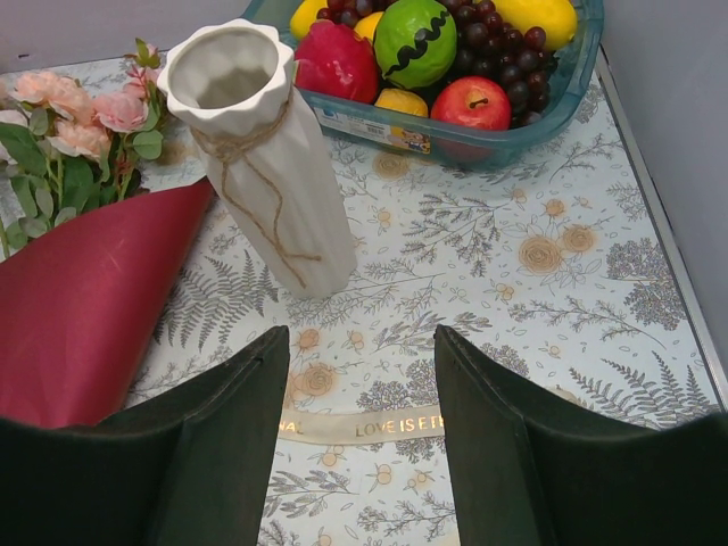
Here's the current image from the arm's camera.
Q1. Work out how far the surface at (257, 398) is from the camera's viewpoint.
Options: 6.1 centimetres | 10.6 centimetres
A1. 10.6 centimetres

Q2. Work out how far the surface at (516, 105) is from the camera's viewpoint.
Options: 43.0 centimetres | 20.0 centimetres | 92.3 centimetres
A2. 43.0 centimetres

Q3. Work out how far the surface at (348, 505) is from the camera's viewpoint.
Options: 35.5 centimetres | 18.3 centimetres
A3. 35.5 centimetres

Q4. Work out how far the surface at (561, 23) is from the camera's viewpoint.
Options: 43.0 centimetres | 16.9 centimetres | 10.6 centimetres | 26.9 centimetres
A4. 43.0 centimetres

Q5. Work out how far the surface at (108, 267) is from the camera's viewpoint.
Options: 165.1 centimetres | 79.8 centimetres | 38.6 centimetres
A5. 38.6 centimetres

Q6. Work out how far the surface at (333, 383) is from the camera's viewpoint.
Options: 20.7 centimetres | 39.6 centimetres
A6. 39.6 centimetres

